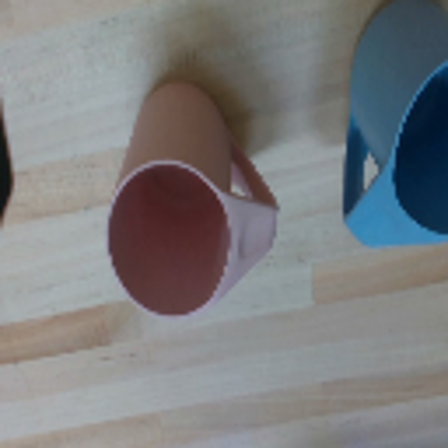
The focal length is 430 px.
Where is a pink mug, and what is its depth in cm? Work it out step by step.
Position in the image: (180, 236)
Endpoints: (109, 245), (244, 157)
Size in the image = √((244 − 109)² + (245 − 157)²) = 161 px
Actual size ≈ 10.8 cm
Depth = focal length × actual size ÷ size in the image = 430 × 10.8 ÷ 161 = 28.8 cm
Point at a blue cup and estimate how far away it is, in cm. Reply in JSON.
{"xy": [400, 92], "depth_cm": 22.8}
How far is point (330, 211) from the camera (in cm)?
35.0
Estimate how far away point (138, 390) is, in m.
0.427
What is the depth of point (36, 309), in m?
0.390
